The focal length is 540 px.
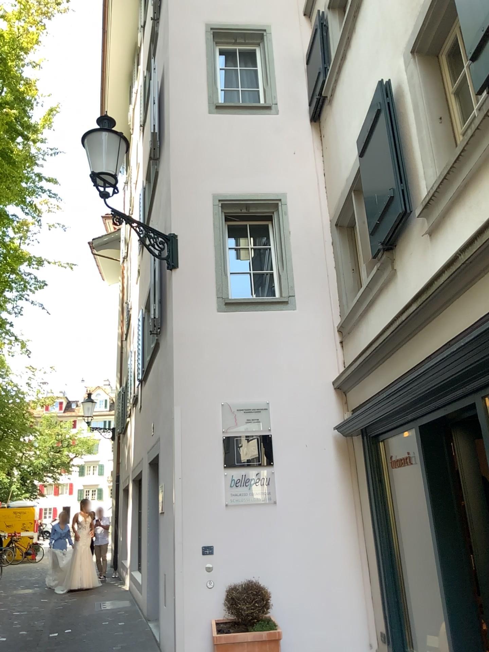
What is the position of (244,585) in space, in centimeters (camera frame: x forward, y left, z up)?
(461, 1, -222)

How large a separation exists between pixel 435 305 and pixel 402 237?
78cm

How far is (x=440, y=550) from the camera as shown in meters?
3.86

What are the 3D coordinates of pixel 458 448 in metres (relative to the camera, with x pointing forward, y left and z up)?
(3.95, -1.55, -0.90)

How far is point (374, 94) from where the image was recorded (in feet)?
13.8

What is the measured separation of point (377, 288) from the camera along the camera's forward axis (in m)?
4.55

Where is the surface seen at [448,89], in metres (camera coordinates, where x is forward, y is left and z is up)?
(3.48, -1.30, 1.50)

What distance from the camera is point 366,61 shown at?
4.71 m

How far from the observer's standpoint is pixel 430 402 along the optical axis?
3572 millimetres

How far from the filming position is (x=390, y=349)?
4.18 metres

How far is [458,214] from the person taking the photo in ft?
9.99

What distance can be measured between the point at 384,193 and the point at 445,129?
29.1 inches

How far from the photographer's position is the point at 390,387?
3805 millimetres

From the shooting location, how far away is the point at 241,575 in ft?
16.2
